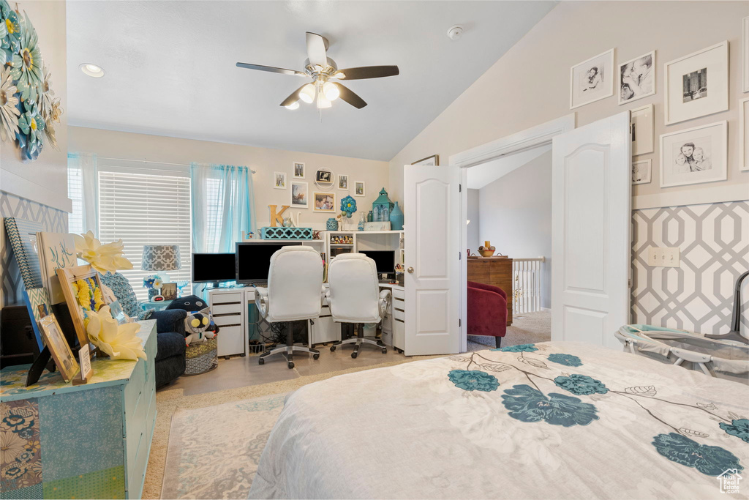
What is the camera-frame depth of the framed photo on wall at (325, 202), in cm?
477.0
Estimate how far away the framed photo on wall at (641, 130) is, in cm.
215.4
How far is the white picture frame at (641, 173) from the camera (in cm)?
216.6
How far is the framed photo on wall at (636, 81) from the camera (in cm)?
219.9
